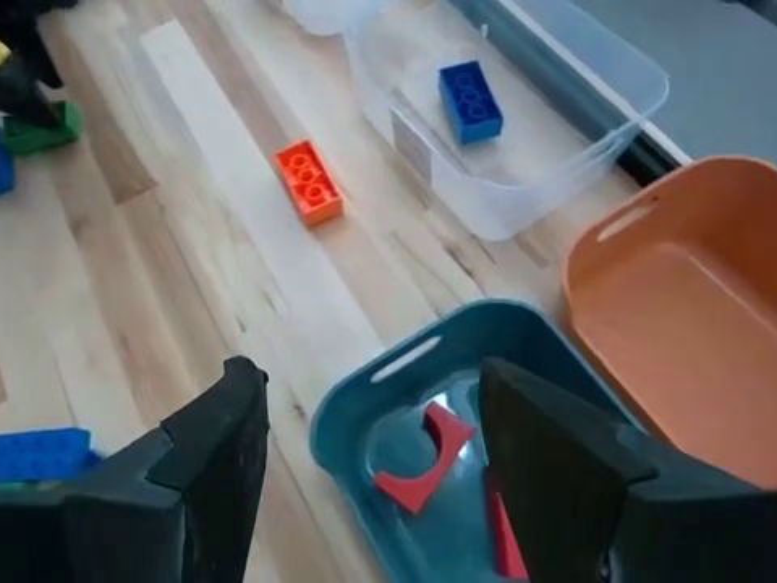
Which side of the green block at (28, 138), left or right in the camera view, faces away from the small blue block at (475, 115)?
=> Left.
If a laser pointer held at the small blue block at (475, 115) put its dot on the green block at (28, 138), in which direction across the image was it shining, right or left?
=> Left.
